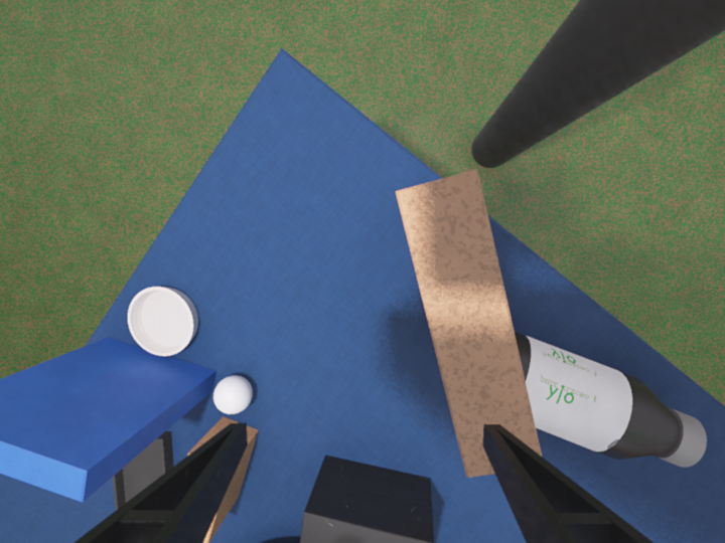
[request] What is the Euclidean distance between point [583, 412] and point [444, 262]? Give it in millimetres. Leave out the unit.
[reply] 152
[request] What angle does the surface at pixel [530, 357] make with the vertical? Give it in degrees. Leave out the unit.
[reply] 44
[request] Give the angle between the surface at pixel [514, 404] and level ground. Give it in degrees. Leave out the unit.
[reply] 0
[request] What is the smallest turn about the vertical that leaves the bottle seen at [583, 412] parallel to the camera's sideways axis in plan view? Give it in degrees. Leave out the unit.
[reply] 20
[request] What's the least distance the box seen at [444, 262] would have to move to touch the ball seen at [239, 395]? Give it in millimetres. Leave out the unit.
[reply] 139
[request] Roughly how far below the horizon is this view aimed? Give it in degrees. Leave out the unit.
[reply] 79
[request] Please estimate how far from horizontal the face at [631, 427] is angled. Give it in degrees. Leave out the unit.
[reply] 8
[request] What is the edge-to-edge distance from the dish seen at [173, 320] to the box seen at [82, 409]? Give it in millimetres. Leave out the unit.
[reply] 4
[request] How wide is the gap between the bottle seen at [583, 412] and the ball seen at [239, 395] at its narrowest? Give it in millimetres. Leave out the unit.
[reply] 153
